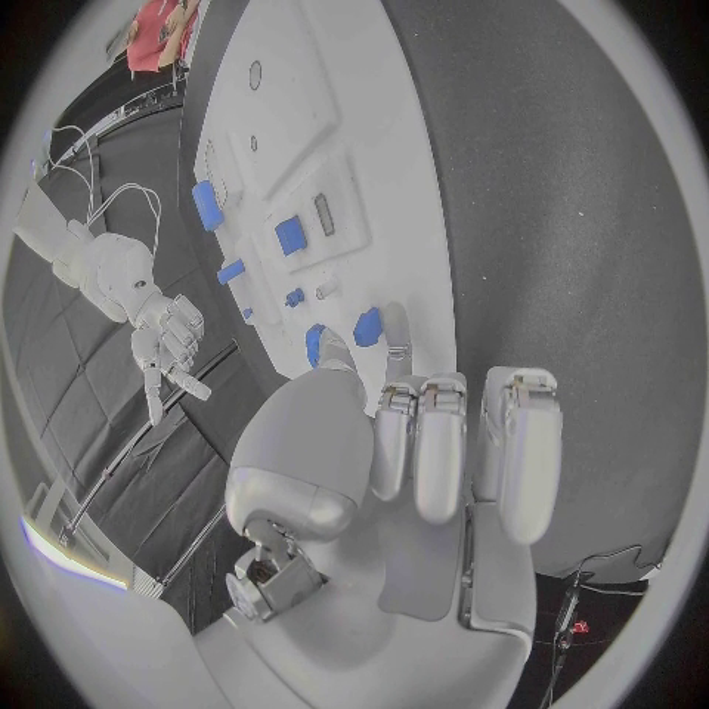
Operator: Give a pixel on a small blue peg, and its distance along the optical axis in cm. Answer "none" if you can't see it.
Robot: (365, 327), 14 cm
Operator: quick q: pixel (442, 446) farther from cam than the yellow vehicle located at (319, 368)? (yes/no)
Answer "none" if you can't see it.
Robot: none
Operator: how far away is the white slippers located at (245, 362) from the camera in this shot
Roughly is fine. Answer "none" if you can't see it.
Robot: none
